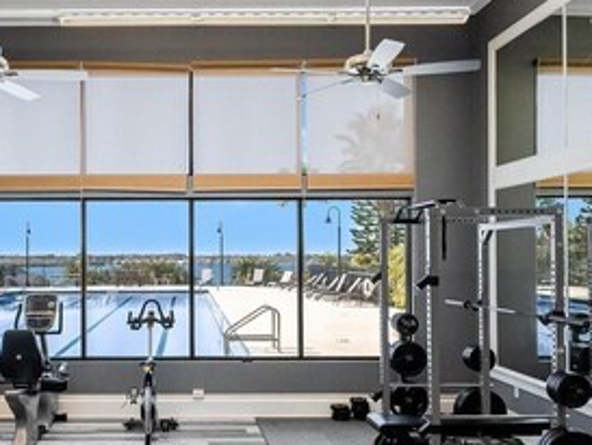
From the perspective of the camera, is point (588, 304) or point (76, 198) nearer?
point (588, 304)

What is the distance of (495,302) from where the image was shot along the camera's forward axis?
22.8 feet

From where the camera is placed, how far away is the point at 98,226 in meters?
7.12

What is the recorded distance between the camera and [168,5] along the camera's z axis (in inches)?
277

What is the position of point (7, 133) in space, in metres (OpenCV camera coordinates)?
(-2.91, -0.90, 6.97)

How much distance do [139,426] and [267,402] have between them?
1.31 meters

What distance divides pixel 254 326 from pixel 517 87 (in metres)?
3.41

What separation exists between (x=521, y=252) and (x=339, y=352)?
6.58 ft

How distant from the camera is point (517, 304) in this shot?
6.62m

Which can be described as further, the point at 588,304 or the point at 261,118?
the point at 261,118

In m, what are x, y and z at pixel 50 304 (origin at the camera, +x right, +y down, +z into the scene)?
(-2.20, 0.74, 6.23)

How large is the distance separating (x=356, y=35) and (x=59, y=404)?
186 inches

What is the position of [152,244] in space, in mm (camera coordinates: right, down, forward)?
(-1483, 225, 7290)

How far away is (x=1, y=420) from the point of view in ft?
21.9

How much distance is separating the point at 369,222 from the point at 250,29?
7.52ft

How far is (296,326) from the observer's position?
24.2 feet

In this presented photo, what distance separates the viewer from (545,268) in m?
6.15

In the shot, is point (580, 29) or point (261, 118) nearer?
point (580, 29)

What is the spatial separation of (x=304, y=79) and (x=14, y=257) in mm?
3420

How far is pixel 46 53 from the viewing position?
7060mm

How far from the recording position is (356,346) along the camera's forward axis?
748cm
